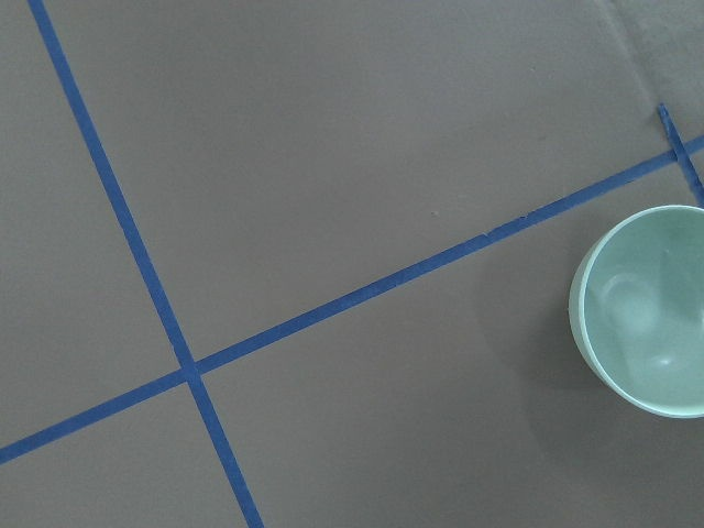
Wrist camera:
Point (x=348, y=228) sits 37.3 cm from the camera.
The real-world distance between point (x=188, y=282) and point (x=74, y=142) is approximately 13.0 cm.
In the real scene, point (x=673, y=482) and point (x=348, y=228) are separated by 30.3 cm, point to point.
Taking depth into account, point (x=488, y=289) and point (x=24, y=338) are 33.1 cm apart.
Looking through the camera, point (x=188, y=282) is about 36.4 cm away.
